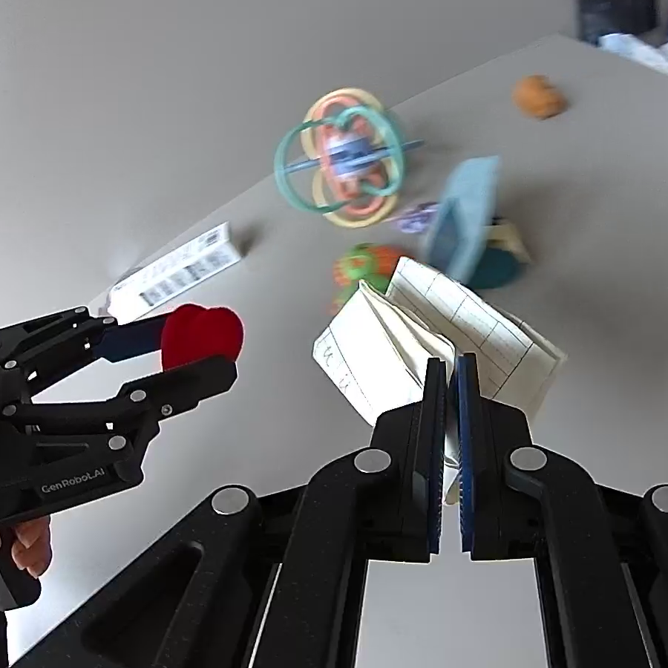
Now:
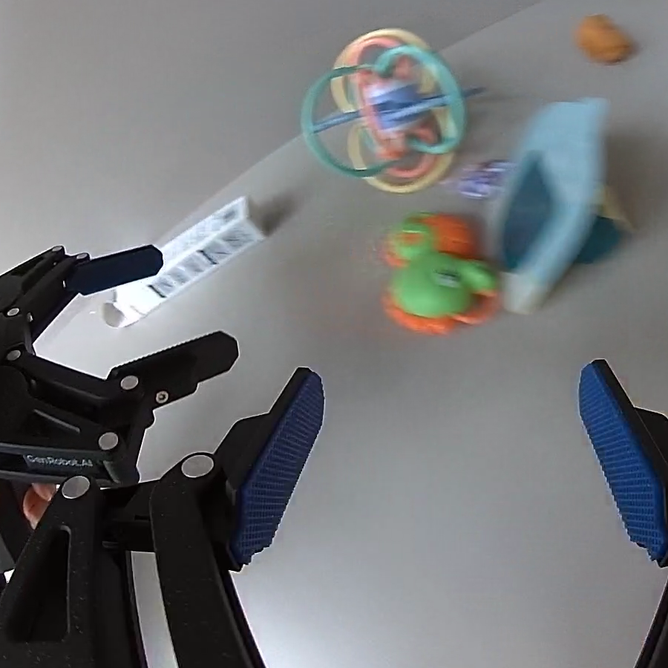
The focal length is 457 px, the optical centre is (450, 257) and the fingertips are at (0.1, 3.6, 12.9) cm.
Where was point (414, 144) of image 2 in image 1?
[366, 187]
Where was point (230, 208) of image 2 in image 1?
[213, 233]
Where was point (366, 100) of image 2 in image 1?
[326, 150]
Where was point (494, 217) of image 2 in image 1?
[423, 249]
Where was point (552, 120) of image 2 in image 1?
[466, 173]
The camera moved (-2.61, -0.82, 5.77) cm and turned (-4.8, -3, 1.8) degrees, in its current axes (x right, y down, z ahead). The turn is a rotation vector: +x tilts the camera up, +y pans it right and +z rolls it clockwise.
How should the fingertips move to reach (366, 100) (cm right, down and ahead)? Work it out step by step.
Same point in image 1: (326, 150)
Lens distortion: too large to triangulate
Estimated depth ≈ 26.7 cm
Right of the camera ≈ -5.2 cm
Down from the camera ≈ -9.7 cm
Offset = (right, down, depth) - fingertips = (-5.2, -9.7, 26.7) - (0.1, 3.6, 12.9) = (-5.3, -13.3, 13.8) cm
If I closed now, would that point be between the fingertips? no
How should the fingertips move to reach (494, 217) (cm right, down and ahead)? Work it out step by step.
Same point in image 1: (423, 249)
Lens distortion: small
Without the rotation = (423, 249) rotated by (4.8, 3, -1.8) degrees = (446, 211)
Disparity in x = 446 - 494 = -48 px
Pixels from centre = 446 - 450 = -4 px
Depth = (focal length × move right - pixels from centre × move ahead) / disparity = (457 × (-2.61) - (-4) × 5.77) / (-48) = (-1192.77 - (-23.08)) / (-48) = -1169.69 / (-48) = 24.4 cm
Right of the camera = (x - centre x) × depth / focal length = (494 - 450) × 24.4 / 457 = 2.3 cm
Down from the camera = (y - centre y) × depth / focal length = (217 - 257) × 24.4 / 457 = -2.1 cm
Offset = (right, down, depth) - fingertips = (2.3, -2.1, 24.4) - (0.1, 3.6, 12.9) = (2.2, -5.7, 11.5) cm
If I closed now, would that point be between the fingertips? no
